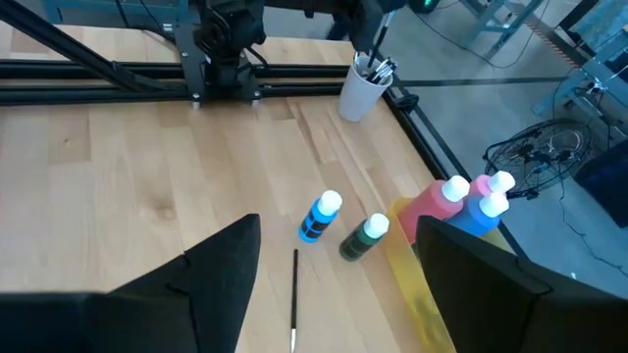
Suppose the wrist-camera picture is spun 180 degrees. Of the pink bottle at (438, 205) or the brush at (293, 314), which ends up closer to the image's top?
the brush

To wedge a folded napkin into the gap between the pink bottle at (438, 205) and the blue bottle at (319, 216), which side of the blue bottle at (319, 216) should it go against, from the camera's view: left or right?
right

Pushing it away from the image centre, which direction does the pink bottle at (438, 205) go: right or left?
right

